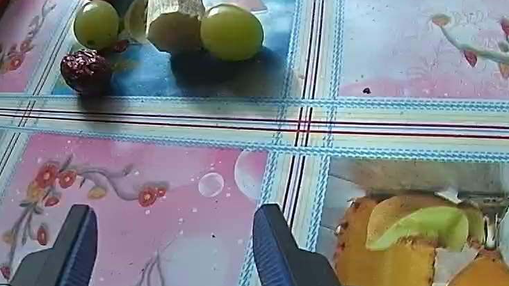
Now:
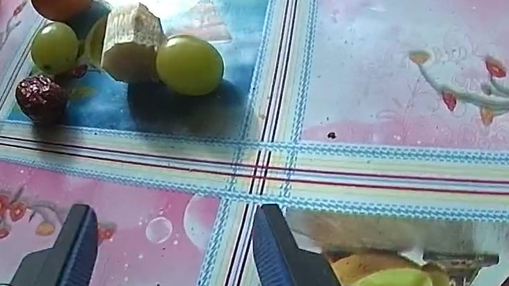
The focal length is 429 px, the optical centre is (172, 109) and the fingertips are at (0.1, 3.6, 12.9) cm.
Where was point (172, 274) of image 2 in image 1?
[226, 224]
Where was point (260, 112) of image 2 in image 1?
[299, 73]
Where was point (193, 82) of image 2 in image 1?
[236, 48]
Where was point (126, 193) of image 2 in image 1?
[176, 153]
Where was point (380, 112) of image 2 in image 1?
[408, 69]
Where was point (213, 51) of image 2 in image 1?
[254, 19]
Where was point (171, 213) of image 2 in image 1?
[222, 169]
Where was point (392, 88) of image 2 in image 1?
[418, 48]
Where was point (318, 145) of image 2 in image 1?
[355, 100]
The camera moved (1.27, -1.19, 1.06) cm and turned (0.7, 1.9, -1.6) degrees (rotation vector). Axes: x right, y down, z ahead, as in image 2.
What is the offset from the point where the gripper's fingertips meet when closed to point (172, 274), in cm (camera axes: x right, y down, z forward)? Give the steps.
Match in image 1: (226, 224)
Lens distortion: too large to triangulate
Estimated depth ≈ 13.3 cm
Right of the camera ≈ 0.0 cm
Down from the camera ≈ 5.4 cm
From the fingertips = (right, down, depth) - fingertips = (0.0, 5.4, 13.3) - (0.1, 3.6, 12.9) = (-0.1, 1.8, 0.4) cm
If I closed now, would that point be between the fingertips? maybe
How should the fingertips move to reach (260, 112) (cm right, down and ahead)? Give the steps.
Match in image 1: (299, 73)
Lens distortion: small
Without the rotation = (299, 73) rotated by (-0.7, -1.9, 1.6) degrees = (284, 82)
Disparity in y = 82 - 112 = -30 px
Pixels from centre = 82 - 109 = -27 px
Depth = (focal length × move down - pixels from centre × move ahead) / disparity = (429 × (-1.19) - (-27) × 1.06) / (-30) = (-510.51 - (-28.62)) / (-30) = -481.89 / (-30) = 16.1 cm
Right of the camera = (x - centre x) × depth / focal length = (260 - 172) × 16.1 / 429 = 3.3 cm
Down from the camera = (y - centre y) × depth / focal length = (112 - 109) × 16.1 / 429 = 0.1 cm
From the fingertips = (right, down, depth) - fingertips = (3.3, 0.1, 16.1) - (0.1, 3.6, 12.9) = (3.2, -3.5, 3.2) cm
If I closed now, would that point be between the fingertips? no
